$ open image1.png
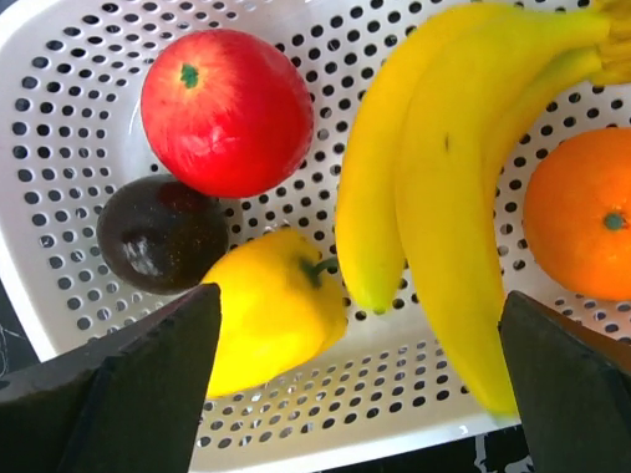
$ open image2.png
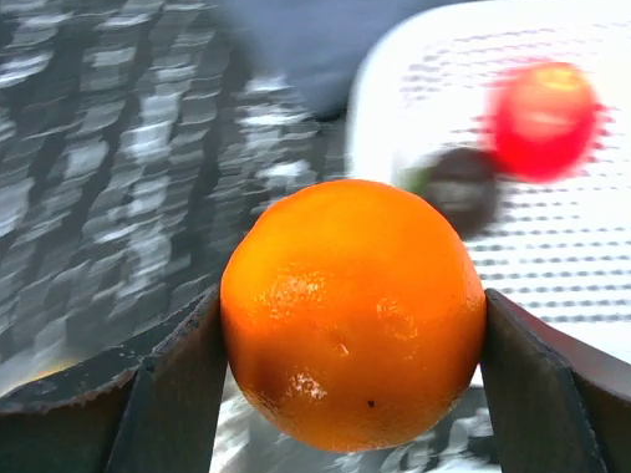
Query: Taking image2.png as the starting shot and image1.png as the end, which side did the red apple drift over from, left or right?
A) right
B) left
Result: A
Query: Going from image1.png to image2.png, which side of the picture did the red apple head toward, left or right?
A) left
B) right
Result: B
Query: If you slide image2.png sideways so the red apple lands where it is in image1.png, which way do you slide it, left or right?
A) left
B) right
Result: A
